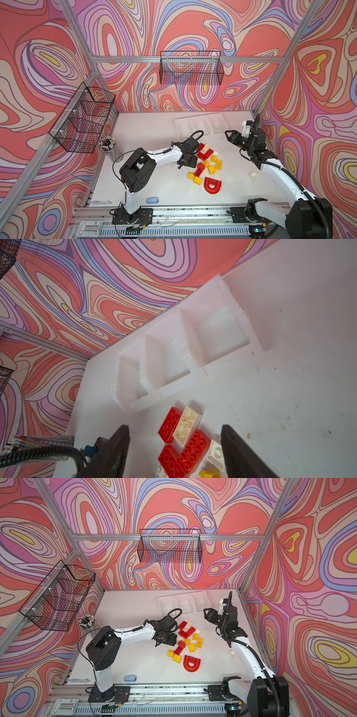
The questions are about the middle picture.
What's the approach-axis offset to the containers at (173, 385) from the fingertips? About 0.187 meters, forward only.
